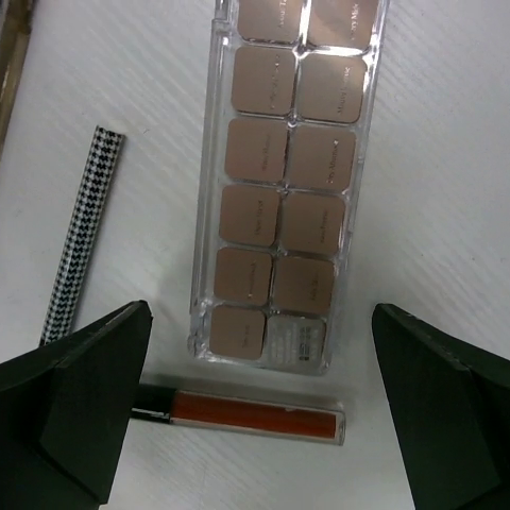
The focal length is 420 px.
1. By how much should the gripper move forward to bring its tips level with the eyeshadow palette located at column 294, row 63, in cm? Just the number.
4.5
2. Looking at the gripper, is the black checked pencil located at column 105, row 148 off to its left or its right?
left
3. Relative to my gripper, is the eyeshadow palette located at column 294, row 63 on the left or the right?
right
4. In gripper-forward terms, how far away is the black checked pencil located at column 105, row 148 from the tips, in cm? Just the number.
3.9
